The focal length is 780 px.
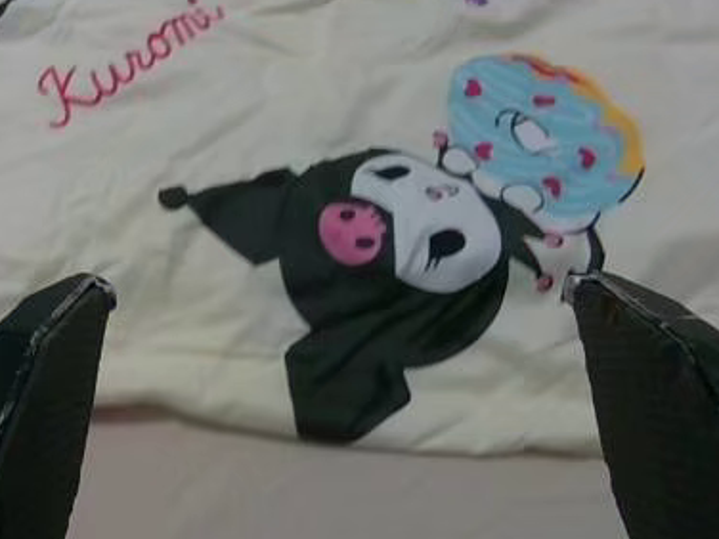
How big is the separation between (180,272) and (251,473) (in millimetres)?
117

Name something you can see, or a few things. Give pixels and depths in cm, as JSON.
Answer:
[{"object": "blue balloon", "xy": [532, 142], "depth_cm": 48.9}]

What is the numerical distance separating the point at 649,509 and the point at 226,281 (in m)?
0.365

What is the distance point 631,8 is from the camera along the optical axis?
21.93 inches

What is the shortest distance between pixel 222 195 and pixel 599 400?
0.372 meters

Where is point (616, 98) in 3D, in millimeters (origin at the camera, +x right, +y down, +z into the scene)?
(162, -109, 512)

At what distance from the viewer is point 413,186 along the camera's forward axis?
1.535 feet

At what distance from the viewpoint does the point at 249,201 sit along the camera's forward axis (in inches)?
18.06

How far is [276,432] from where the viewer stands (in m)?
0.431

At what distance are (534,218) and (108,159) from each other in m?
0.256

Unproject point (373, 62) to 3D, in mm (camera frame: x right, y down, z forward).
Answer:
(9, -136, 515)

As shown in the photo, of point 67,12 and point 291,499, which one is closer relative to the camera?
point 291,499

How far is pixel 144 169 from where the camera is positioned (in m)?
0.465

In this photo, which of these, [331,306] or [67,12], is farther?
[67,12]

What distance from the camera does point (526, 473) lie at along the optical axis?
43.7cm

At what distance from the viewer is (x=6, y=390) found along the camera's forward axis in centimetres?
7.5

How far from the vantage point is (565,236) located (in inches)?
17.93
